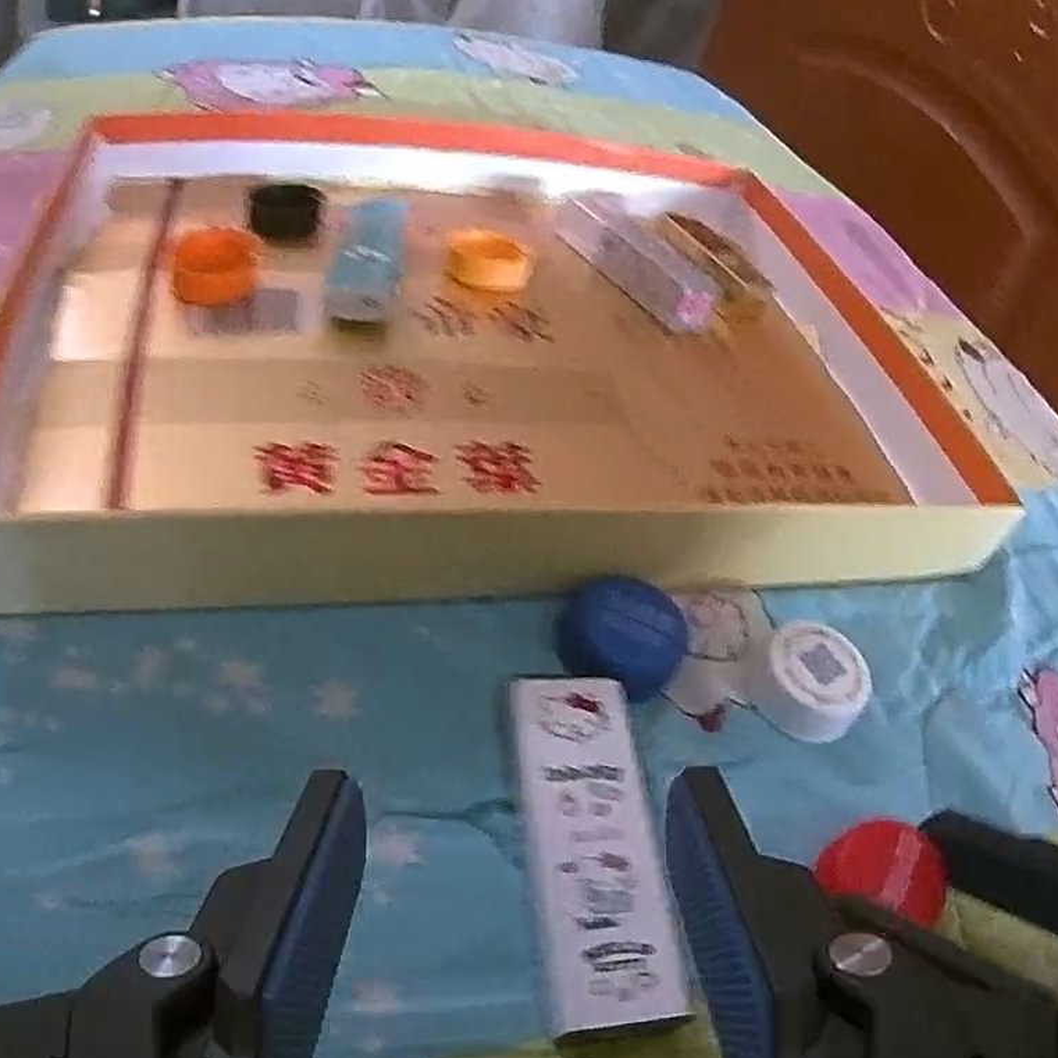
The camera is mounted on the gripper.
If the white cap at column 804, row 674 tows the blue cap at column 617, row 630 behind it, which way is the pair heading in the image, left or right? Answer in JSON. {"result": "right"}
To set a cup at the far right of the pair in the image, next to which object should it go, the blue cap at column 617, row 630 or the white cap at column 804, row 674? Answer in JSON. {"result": "the white cap"}
